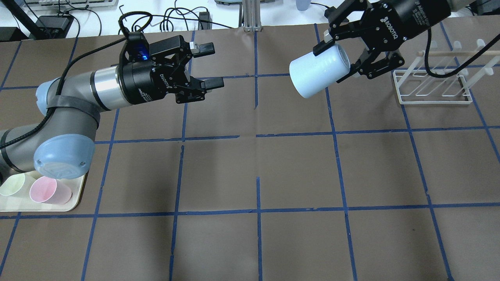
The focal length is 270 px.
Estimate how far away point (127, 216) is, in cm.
79.9
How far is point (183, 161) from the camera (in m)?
0.862
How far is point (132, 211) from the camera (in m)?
0.802
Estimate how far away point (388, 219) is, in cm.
75.7
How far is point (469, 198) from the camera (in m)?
0.771
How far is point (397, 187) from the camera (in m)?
0.793
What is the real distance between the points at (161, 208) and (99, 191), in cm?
20.8
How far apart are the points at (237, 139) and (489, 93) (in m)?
0.844
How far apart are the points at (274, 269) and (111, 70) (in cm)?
60.3
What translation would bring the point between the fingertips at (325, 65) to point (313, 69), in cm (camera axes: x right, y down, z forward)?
-2.8, 1.3, -2.4
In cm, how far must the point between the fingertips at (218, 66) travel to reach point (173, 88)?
9.4
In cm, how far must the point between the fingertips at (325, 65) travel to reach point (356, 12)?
10.1
